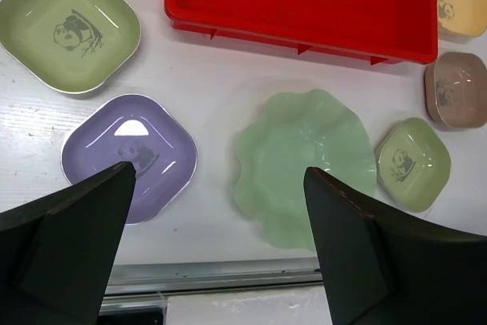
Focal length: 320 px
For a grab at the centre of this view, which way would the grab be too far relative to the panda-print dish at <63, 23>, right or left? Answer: right
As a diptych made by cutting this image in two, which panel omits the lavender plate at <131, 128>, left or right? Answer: right
